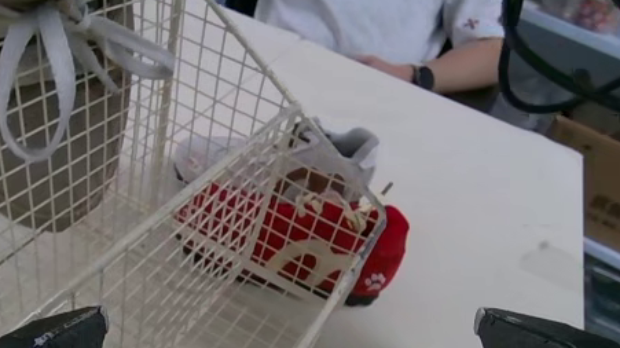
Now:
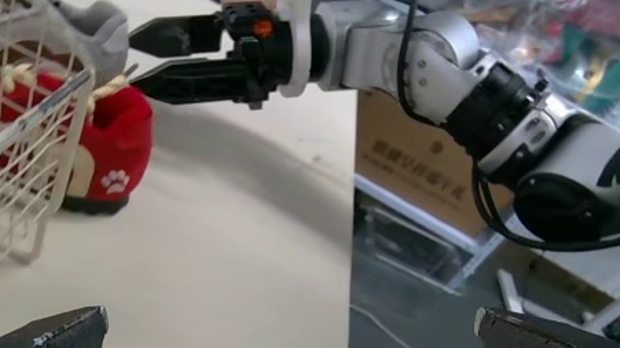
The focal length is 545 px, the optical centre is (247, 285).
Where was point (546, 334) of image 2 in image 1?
on the gripper
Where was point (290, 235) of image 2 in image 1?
hidden
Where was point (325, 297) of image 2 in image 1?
out of view
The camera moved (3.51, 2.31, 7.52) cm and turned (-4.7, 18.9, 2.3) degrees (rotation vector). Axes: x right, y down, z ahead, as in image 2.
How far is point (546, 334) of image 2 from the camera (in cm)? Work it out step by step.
Same point in image 1: it moves with the camera, so can't triangulate
Depth ~ 8.1 cm
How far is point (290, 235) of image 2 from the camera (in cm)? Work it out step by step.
Same point in image 1: hidden, so can't triangulate
Depth ~ 39.2 cm
